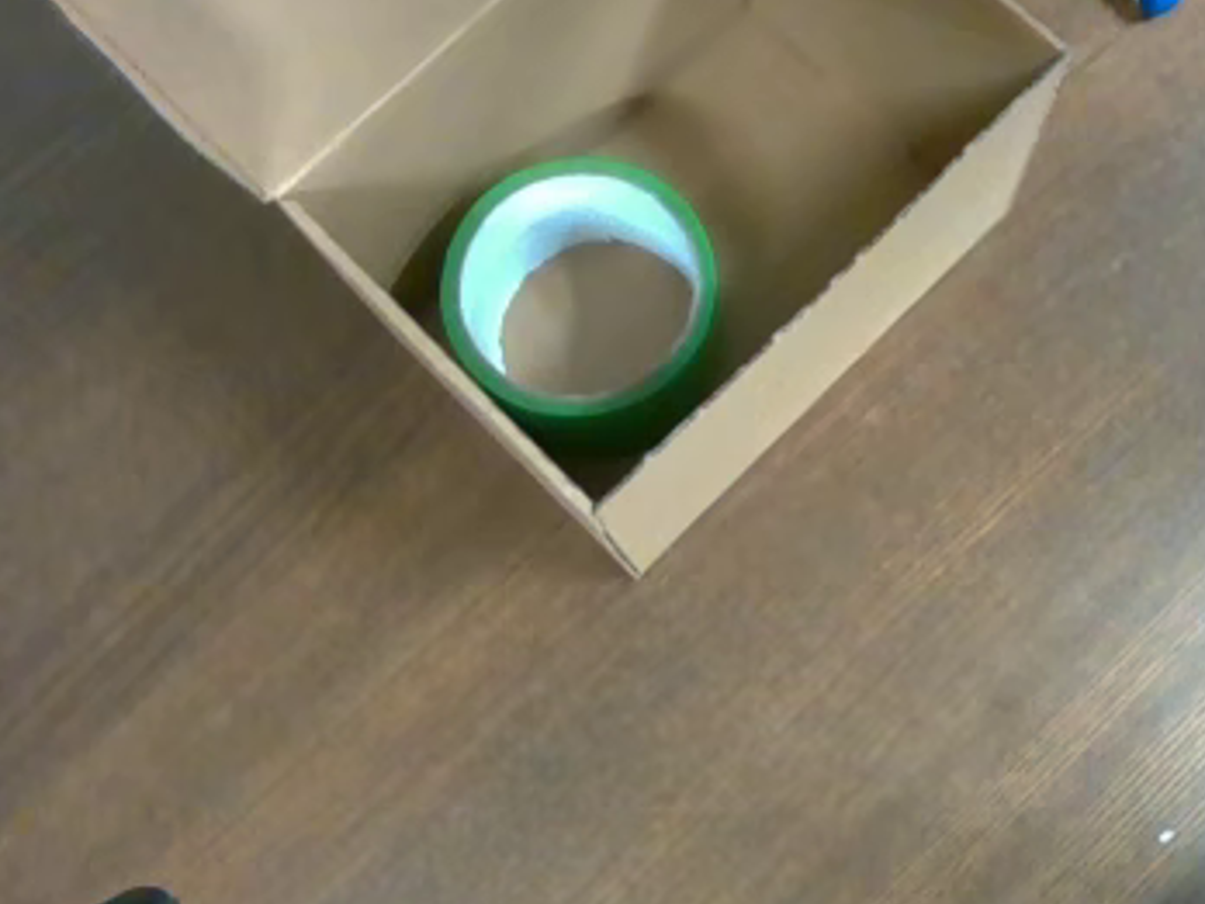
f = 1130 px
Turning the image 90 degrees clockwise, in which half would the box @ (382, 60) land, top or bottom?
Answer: top
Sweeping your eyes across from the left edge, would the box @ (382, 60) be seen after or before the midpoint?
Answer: before
